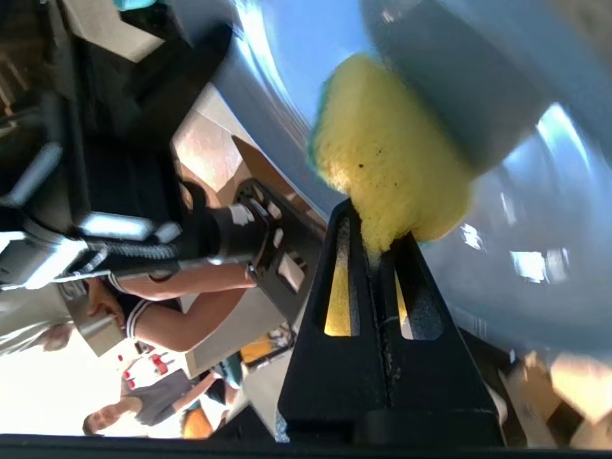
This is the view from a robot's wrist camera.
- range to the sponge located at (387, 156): 10.9 cm
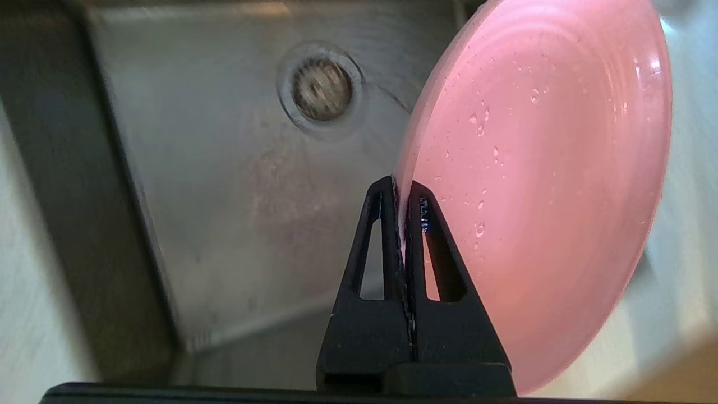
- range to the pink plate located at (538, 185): 19.3 cm
